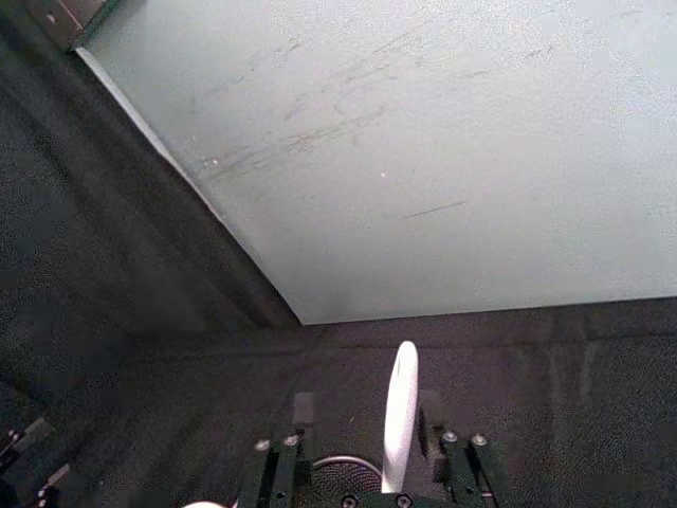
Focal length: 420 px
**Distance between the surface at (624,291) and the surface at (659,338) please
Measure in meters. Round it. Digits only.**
0.46

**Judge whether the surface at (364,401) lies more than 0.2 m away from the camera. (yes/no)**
Yes

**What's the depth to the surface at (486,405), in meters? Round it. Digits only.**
0.32

